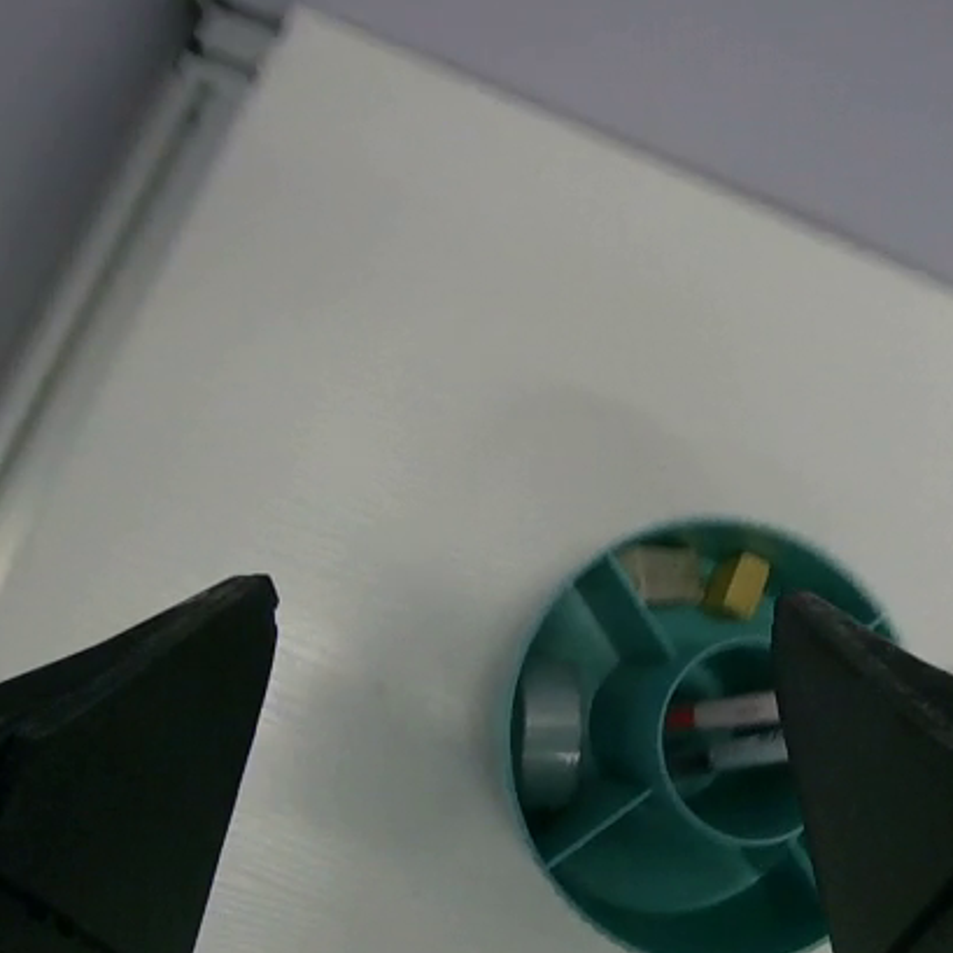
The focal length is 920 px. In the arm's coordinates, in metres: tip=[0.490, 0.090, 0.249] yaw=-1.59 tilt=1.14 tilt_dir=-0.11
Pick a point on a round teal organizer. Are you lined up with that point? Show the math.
Round teal organizer: pixel (686, 865)
Going straight down, the gripper lands at: (423, 680)
Error right in the picture ≈ 0.103 m
Error up in the picture ≈ -0.071 m
Picture right, in the arm's axes = (cos(yaw), sin(yaw)) = (cos(-1.59), sin(-1.59)) = (-0.019, -1.000)
Picture up, in the arm's axes = (-sin(yaw), cos(yaw)) = (1.000, -0.019)
Move = error right × picture right + error up × picture up = 0.103 × (-0.019, -1.000) + (-0.071) × (1.000, -0.019) = (-0.073, -0.102) m
Goal = tip + move = (0.490, 0.090) + (-0.073, -0.102) = (0.417, -0.012) m
Length of the move = √((-0.073)² + (-0.102)²) = 0.125 m
Lined up (within 0.02 m)? 0.125 ≥ 0.02, so no
